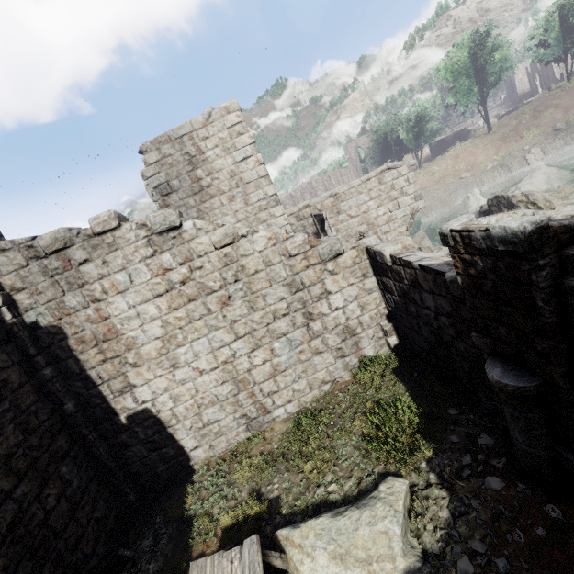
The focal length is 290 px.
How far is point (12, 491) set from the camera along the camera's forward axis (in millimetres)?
5456

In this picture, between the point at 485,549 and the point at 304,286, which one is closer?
the point at 485,549

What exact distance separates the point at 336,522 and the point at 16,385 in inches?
279

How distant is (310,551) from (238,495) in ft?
8.82

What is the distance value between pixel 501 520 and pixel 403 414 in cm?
207

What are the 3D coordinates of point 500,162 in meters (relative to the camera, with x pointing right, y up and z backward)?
(25.52, 15.02, -35.00)

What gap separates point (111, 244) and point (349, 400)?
7.12 m

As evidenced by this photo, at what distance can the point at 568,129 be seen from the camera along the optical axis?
32.3 m

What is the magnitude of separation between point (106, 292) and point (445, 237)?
7.36m

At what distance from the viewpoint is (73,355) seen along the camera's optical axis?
7304 mm

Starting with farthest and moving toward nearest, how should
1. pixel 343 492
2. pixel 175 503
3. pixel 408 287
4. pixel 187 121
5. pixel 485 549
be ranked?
pixel 187 121 → pixel 175 503 → pixel 408 287 → pixel 343 492 → pixel 485 549

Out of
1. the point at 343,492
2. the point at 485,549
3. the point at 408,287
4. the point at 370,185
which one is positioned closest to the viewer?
the point at 485,549

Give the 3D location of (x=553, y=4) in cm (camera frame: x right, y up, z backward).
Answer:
(3280, 3490, -3579)

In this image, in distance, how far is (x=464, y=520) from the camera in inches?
170

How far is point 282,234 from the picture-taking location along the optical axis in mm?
7710

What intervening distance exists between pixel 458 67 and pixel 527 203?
3767cm

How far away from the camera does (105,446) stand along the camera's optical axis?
7.69 m

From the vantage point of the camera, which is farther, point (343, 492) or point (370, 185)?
point (370, 185)

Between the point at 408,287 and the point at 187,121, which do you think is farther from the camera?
the point at 187,121

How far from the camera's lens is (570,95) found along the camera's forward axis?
1355 inches

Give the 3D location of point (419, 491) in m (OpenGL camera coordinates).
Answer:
(2.23, -3.43, -4.97)

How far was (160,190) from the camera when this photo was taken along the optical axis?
11691mm

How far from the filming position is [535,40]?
35960mm
